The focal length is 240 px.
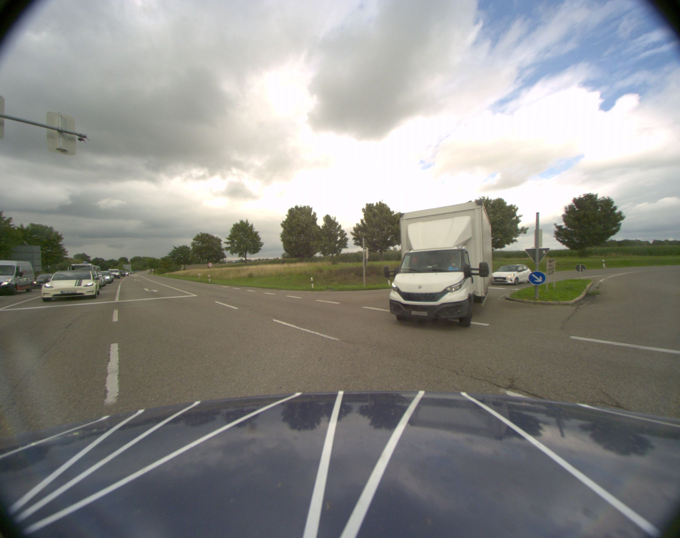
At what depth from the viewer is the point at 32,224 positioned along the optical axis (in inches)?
1767

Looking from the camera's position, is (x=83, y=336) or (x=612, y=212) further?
(x=612, y=212)

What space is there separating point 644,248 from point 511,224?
3932 centimetres

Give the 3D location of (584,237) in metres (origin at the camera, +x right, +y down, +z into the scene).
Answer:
(41.20, -5.80, 40.44)

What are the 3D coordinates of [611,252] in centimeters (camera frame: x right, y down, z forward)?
(5529, -402, 4879)

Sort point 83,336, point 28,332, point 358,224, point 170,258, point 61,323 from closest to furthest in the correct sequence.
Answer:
point 83,336 < point 28,332 < point 61,323 < point 358,224 < point 170,258

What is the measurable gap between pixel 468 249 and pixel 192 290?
20.0m

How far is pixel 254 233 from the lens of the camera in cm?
4472

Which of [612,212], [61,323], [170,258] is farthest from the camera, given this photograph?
[170,258]

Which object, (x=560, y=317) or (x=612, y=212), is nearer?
(x=560, y=317)

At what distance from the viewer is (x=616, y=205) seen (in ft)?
125

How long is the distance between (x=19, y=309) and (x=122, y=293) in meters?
6.69

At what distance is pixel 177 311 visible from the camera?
32.2ft

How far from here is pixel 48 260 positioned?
150 feet

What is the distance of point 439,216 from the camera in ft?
26.8

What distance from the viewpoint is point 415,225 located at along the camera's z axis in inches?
342

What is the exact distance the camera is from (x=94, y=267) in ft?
140

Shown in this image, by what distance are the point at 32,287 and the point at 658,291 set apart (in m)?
42.6

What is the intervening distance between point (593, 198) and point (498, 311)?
159 feet

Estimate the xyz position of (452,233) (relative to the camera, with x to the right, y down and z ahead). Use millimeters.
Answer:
(3525, -1224, 7605)

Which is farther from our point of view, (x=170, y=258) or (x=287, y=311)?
(x=170, y=258)

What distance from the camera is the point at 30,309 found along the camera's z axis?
10.6 m

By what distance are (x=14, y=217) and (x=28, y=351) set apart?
48.1 meters
